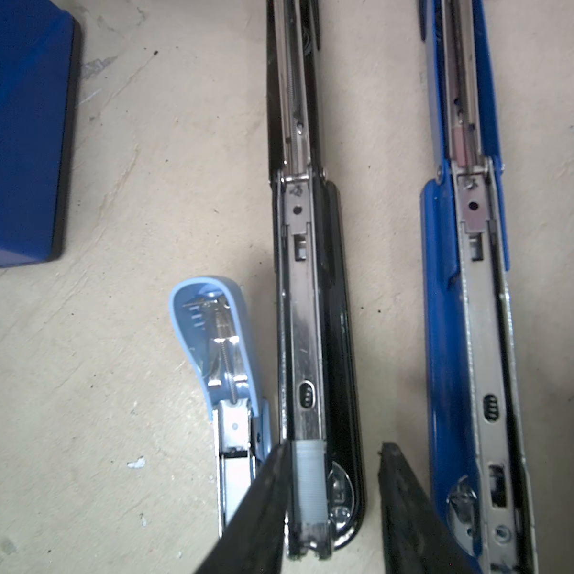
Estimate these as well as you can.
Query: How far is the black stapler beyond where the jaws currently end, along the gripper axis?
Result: 5.2 centimeters.
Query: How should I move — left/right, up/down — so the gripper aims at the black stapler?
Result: Left: 0.9 centimeters, up: 2.4 centimeters.
